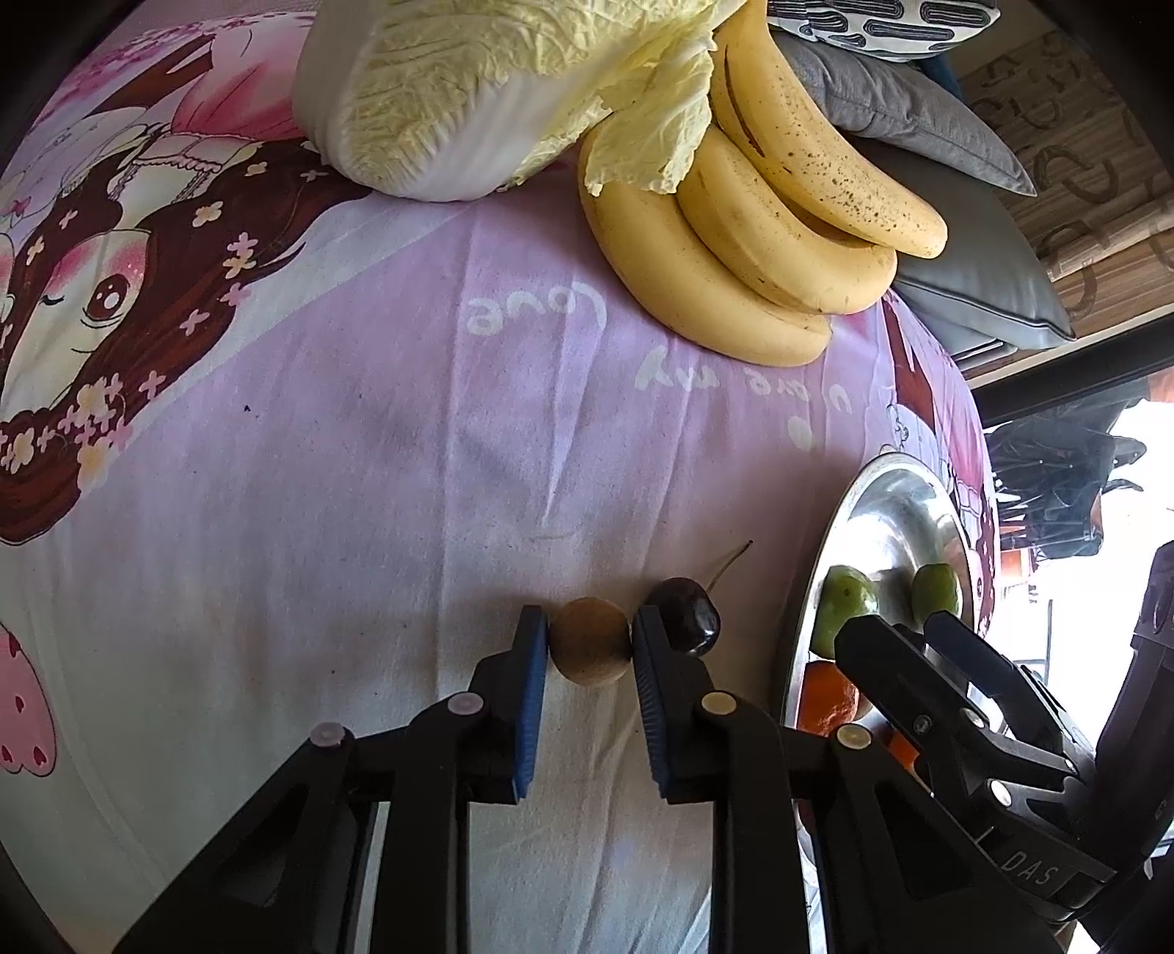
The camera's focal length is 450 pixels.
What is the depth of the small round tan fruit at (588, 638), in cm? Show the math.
Actual size ~ 2.6 cm
Edge pixels: (586, 597), (592, 687)
Size in pixels = sqrt((592 - 586)**2 + (687 - 597)**2) = 90 px
Distance from the camera = focal length * actual size / size in pixels = 450 * 2.6 / 90 = 13.0 cm
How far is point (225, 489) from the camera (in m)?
0.10
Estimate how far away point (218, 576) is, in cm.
9.4
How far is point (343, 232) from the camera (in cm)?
12.3
